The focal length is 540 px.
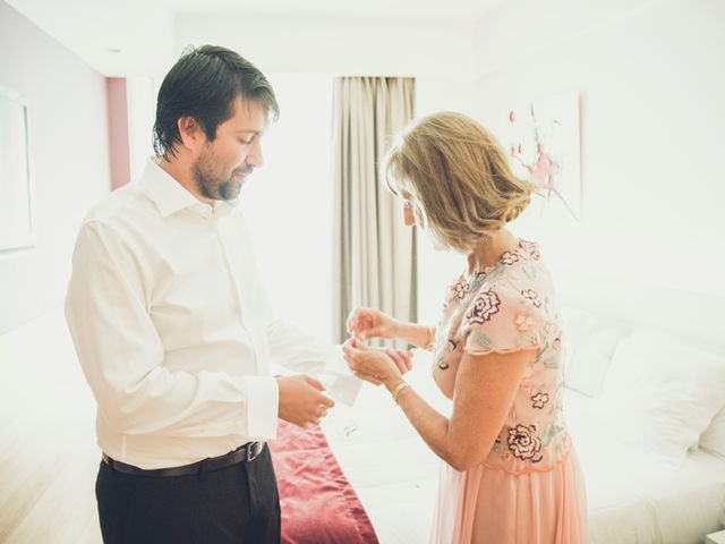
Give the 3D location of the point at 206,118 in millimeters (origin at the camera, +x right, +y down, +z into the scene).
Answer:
(-345, -340, 1205)

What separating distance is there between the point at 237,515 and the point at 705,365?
1.87 m

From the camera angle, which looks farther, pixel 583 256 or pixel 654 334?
pixel 583 256

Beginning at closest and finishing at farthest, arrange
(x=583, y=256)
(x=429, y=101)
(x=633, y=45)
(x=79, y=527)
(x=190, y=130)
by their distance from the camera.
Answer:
1. (x=190, y=130)
2. (x=79, y=527)
3. (x=633, y=45)
4. (x=583, y=256)
5. (x=429, y=101)

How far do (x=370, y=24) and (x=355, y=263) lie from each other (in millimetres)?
1826

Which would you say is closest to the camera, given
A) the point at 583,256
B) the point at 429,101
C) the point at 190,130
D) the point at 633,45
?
the point at 190,130

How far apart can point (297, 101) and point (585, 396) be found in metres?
3.18

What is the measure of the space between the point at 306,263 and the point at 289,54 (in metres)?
1.66

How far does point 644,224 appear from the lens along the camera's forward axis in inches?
109

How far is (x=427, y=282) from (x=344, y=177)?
1105 millimetres

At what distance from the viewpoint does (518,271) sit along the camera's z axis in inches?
46.0

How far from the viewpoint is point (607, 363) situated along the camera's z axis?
265 cm

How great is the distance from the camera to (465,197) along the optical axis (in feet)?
3.87

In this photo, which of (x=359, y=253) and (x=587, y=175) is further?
(x=359, y=253)

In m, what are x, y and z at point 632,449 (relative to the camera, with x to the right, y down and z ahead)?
(1.09, 0.71, 2.19)

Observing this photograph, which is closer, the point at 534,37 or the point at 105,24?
the point at 105,24

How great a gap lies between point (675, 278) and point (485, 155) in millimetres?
1883

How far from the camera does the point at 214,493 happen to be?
118 centimetres

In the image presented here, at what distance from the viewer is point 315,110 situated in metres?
4.55

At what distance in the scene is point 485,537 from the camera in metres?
1.27

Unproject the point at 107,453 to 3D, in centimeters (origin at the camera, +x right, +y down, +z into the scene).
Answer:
(-55, 39, 116)

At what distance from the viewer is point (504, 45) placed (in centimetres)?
383

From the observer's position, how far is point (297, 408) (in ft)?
3.82
